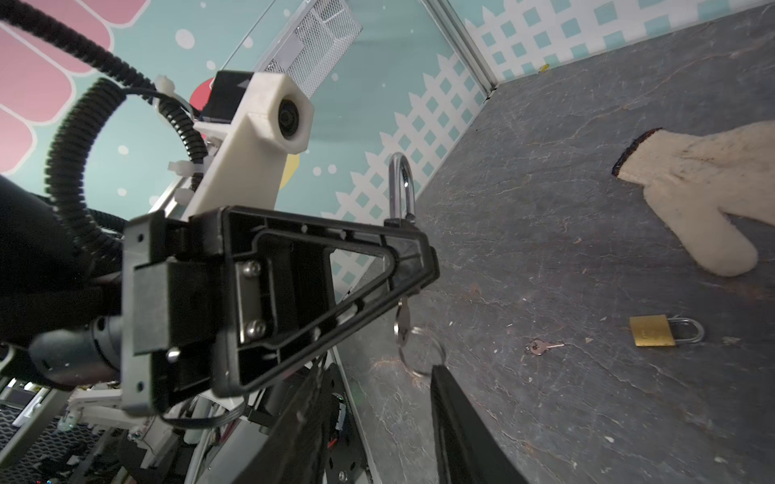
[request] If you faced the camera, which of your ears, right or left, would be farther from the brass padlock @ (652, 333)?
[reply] right
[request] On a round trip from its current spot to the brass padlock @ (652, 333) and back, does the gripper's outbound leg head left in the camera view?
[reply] no
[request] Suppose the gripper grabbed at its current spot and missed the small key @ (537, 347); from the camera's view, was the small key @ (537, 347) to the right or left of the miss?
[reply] right
